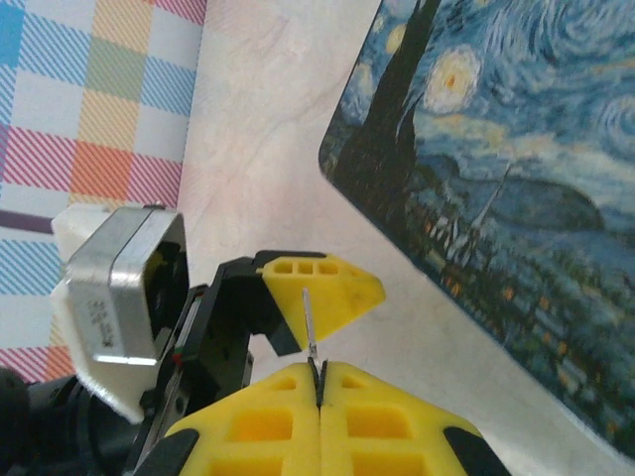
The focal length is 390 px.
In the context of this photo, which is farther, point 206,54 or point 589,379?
point 206,54

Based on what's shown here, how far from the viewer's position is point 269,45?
0.44 meters

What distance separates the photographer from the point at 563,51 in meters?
0.11

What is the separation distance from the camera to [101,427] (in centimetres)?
16.1

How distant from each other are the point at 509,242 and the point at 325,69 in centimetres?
27.4

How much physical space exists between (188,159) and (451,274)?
601mm

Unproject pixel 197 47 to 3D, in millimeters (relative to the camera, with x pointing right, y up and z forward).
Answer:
(-217, 363, 730)

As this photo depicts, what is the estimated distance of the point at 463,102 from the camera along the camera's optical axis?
131 millimetres

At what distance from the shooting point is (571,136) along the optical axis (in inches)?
4.03

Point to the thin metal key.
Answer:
[310,322]

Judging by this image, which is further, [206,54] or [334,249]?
[206,54]

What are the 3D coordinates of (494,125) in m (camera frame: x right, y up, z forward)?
(0.057, 0.036, 0.121)

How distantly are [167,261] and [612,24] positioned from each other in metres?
0.15

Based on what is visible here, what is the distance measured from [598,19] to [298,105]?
0.963ft

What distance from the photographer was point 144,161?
698 millimetres

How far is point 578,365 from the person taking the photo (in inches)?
3.77

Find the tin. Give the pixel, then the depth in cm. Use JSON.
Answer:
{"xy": [496, 198], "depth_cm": 11.8}

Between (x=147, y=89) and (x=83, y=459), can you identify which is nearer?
(x=83, y=459)

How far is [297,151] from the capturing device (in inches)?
14.34
